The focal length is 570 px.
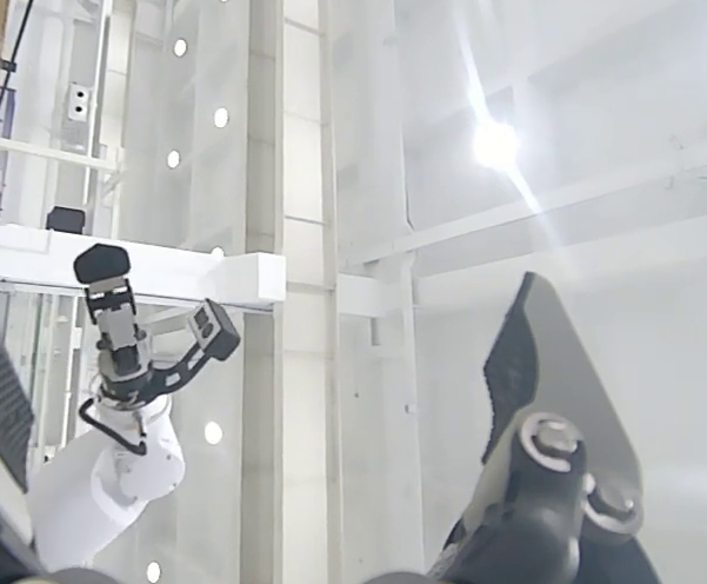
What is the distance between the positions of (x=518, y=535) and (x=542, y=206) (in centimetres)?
396.0

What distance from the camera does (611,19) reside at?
354.2 cm

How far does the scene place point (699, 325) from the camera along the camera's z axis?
328.6 cm

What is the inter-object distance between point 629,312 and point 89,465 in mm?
3470

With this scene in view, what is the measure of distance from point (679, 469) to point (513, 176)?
1.94m

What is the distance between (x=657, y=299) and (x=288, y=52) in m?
3.50

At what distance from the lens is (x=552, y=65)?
3788mm

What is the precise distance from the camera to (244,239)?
5427mm

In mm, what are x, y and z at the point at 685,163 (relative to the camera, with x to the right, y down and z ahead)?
(1774, -700, 3319)

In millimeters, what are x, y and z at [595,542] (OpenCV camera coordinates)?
(33, 34, 85)

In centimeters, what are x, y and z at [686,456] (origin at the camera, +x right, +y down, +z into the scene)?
(171.9, 85.5, 330.4)

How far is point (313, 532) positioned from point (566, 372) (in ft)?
16.82

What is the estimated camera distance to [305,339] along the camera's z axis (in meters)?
4.92

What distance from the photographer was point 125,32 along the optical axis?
5.94 m

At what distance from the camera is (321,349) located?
5005 millimetres

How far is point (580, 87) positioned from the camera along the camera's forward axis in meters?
3.70

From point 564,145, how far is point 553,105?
0.918 feet

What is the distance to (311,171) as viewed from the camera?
16.588 feet
